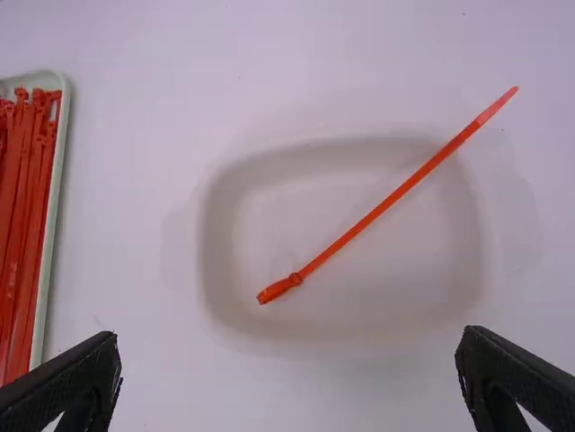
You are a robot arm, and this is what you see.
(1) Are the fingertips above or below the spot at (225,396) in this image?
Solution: The fingertips appear above the spot at (225,396) in the image.
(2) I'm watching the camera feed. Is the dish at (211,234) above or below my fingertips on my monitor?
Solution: In the photo, the dish at (211,234) is above the fingertips.
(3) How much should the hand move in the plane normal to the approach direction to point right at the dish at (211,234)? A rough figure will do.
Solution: The gripper should go 0.06 m left and 0.05 m down.
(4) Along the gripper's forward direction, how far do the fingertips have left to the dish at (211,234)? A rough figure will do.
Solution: 0.16 m from the fingertips.
